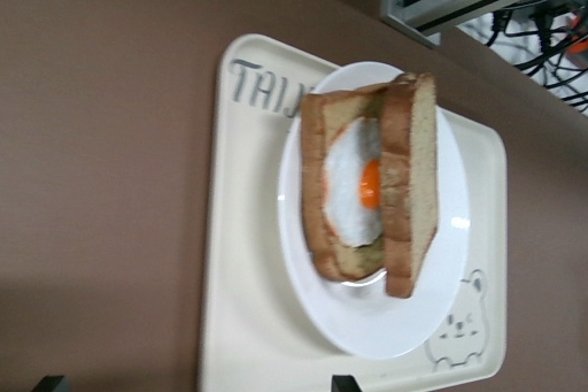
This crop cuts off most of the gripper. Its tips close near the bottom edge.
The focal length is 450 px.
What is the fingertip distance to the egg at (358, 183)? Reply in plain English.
Looks like 18.7 cm.

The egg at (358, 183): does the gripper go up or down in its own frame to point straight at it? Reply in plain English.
Shift up.

